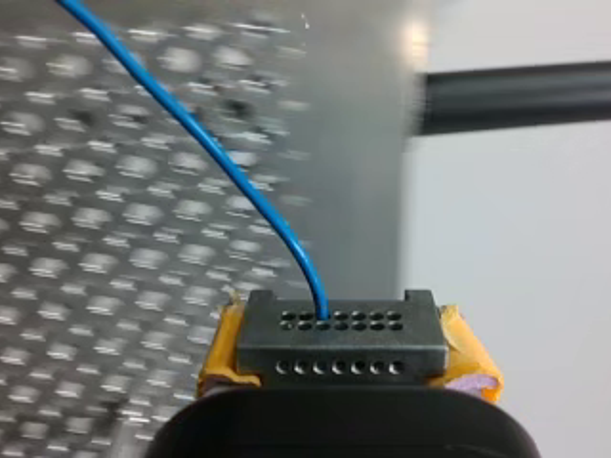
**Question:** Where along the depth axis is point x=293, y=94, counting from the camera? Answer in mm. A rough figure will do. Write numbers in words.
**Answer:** two hundred thirty-one millimetres

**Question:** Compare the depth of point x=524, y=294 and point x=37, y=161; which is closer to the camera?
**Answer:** point x=37, y=161

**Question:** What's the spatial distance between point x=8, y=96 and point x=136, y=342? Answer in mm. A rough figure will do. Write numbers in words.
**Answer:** one hundred thirteen millimetres

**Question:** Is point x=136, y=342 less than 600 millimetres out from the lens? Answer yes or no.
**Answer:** yes

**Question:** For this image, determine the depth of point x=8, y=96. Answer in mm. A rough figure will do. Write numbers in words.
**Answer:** two hundred twenty-four millimetres

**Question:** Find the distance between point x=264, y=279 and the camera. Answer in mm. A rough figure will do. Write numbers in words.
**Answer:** two hundred fifty-seven millimetres

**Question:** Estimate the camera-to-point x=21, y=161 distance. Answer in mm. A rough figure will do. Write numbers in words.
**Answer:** two hundred thirty-two millimetres

